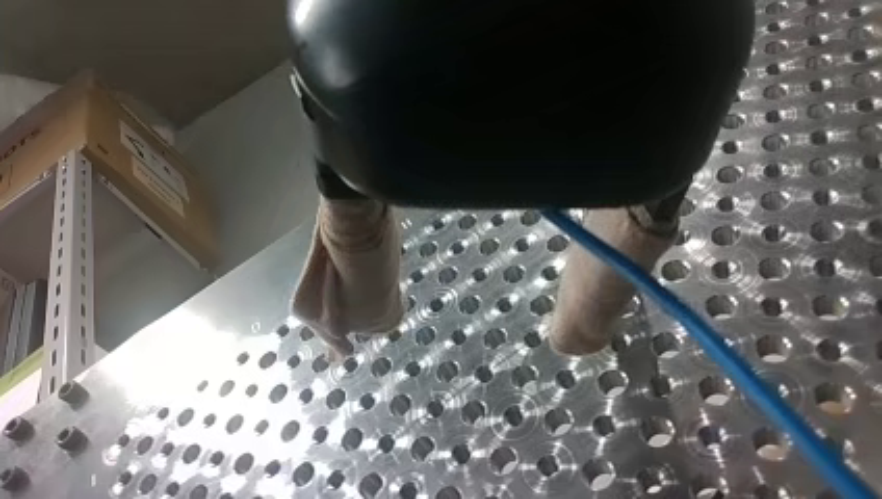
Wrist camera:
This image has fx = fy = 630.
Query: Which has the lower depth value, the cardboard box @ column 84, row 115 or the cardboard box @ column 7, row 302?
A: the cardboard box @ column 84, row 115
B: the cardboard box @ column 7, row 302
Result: B
